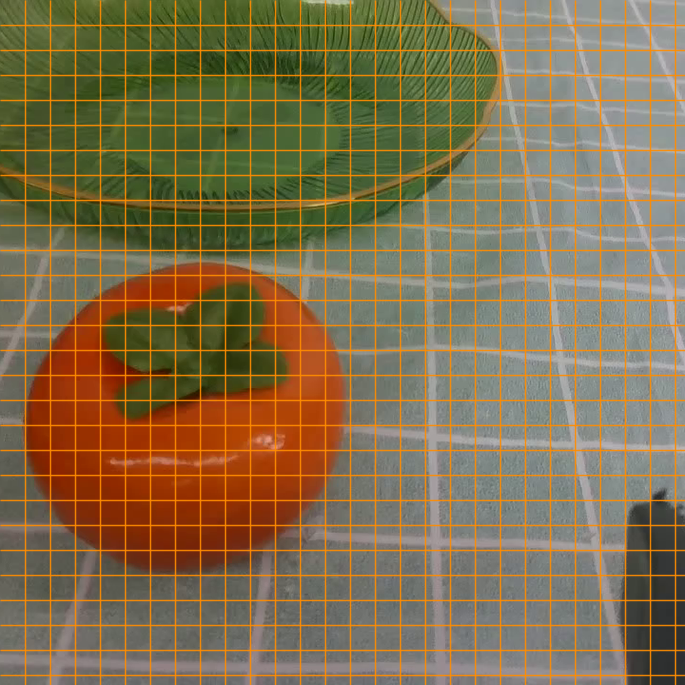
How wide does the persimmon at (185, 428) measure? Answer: 81 mm
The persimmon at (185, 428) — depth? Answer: 204 mm
